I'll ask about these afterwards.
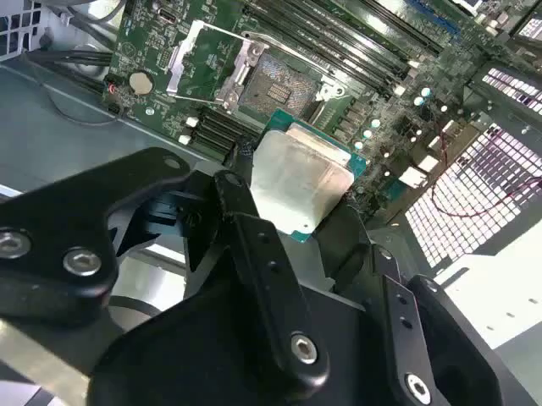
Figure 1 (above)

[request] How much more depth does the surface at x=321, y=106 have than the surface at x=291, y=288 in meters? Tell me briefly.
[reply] That's about 0.234 m.
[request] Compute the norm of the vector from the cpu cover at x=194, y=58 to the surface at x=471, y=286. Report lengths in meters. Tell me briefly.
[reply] Somewhere around 0.290 m.
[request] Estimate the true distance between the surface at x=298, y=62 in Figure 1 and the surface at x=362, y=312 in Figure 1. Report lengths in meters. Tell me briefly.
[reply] 0.246 m or so.
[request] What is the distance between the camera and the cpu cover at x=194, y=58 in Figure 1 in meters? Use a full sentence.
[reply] The cpu cover at x=194, y=58 in Figure 1 sits about 0.290 m away.
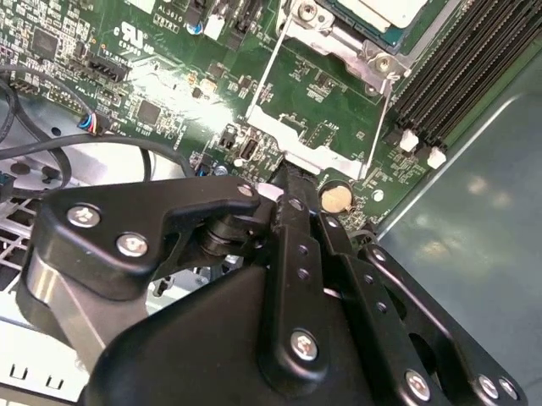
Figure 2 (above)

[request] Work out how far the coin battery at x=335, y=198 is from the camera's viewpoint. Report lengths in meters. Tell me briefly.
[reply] About 0.210 m from the camera.
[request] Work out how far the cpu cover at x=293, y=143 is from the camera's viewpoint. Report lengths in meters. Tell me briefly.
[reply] I'd say 0.195 m.
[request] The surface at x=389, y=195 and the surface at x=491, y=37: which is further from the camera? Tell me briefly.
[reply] The surface at x=389, y=195, by depth.
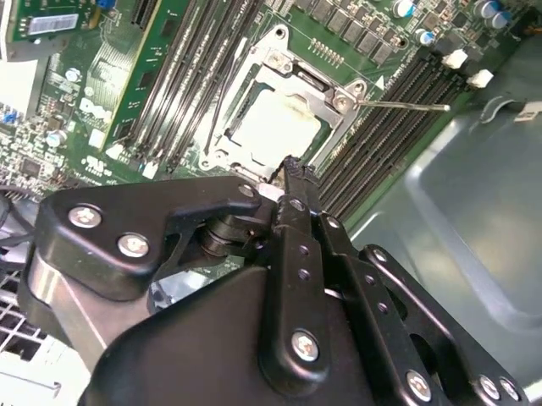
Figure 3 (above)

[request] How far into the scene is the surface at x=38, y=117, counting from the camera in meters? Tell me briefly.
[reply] 0.211 m.
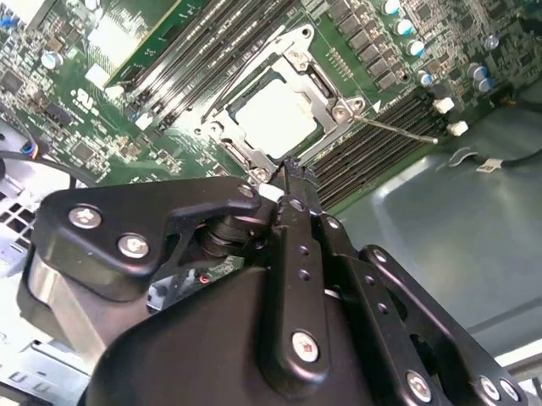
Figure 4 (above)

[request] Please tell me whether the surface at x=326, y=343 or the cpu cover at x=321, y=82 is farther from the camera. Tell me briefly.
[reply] That would be the cpu cover at x=321, y=82.
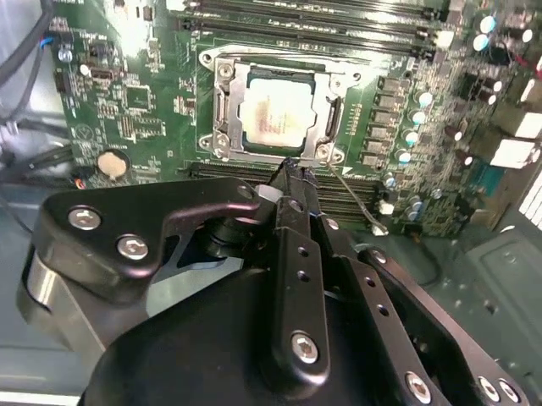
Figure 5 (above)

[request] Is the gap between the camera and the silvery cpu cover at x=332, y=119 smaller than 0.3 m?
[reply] yep
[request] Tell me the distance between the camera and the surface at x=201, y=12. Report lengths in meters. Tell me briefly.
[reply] Close to 0.189 m.
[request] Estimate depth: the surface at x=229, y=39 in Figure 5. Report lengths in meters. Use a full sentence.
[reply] The camera is 0.199 m from the surface at x=229, y=39 in Figure 5.
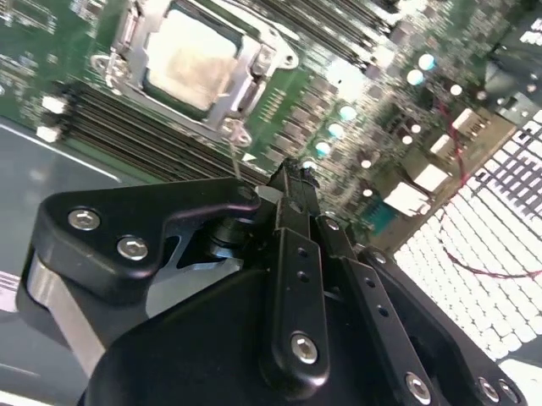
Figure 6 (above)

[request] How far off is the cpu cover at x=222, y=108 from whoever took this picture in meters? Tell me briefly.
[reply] 0.200 m, roughly.
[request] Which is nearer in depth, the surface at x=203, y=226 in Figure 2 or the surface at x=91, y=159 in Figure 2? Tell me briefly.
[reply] Pretty sure it's the surface at x=203, y=226 in Figure 2.
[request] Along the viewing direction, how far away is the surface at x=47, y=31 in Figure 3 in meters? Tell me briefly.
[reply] It's about 0.140 m away.
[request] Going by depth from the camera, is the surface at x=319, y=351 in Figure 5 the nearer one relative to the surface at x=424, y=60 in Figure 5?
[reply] yep
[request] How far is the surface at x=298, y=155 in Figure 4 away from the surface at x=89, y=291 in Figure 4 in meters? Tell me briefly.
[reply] Best guess: 0.186 m.
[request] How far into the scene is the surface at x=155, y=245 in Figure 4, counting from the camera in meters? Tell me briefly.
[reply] The surface at x=155, y=245 in Figure 4 sits about 0.073 m away.
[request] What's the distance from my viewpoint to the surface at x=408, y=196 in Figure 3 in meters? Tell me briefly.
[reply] About 0.218 m.
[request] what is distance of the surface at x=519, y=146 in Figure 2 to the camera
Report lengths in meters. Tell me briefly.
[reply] Estimated at 0.161 m.
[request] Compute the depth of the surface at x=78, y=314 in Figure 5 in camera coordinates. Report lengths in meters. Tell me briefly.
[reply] Estimated at 0.064 m.
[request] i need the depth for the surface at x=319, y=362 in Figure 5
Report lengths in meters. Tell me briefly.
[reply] It's roughly 0.061 m from the lens.
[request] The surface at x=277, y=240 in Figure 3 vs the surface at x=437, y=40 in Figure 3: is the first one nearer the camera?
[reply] yep
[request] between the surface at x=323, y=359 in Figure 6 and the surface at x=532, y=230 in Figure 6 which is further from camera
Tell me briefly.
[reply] The surface at x=532, y=230 in Figure 6 sits farther back.
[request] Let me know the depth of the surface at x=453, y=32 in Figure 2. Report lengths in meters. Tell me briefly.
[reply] Approximately 0.164 m.
